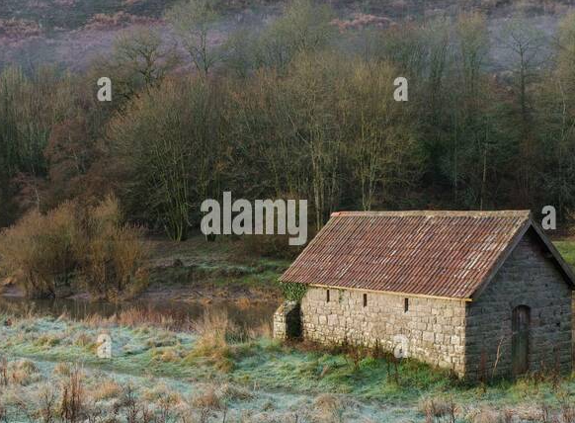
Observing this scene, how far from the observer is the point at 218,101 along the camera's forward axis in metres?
46.8

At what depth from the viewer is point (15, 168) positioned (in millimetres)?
50440

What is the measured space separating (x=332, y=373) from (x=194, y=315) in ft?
44.9

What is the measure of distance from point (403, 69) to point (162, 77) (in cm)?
1486

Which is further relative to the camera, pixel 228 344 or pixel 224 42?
pixel 224 42

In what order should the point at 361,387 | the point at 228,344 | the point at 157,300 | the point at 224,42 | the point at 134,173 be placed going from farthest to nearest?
the point at 224,42
the point at 134,173
the point at 157,300
the point at 228,344
the point at 361,387

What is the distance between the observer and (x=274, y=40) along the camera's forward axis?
171 ft

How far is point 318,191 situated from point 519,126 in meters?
15.5

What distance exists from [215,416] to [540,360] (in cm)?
941

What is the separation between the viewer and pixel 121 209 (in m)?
41.5

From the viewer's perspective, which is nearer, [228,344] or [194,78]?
[228,344]

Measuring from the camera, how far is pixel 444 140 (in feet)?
159

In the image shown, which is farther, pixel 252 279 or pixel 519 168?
pixel 519 168

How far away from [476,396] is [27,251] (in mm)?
24914

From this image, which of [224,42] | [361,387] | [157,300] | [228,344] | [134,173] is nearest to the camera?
[361,387]

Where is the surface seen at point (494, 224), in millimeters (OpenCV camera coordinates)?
(4920, 336, 19125)

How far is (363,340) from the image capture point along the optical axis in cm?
2030

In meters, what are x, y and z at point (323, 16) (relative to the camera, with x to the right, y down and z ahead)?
(2.29, -12.61, 52.53)

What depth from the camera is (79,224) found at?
1438 inches

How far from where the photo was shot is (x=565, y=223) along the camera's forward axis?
4552 cm

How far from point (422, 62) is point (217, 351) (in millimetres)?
35265

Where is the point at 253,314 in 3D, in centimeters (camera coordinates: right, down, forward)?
(-139, 418, 3171)

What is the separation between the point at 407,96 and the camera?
46103 millimetres
